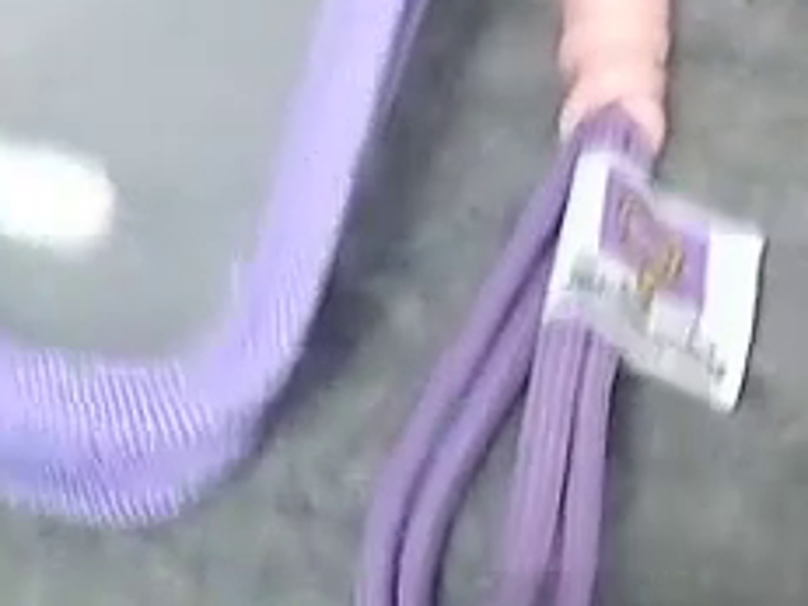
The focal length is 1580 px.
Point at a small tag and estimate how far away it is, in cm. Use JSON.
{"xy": [655, 274], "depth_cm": 21.3}
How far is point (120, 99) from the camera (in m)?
0.233
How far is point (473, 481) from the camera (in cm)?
21.0
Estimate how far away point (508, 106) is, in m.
0.226
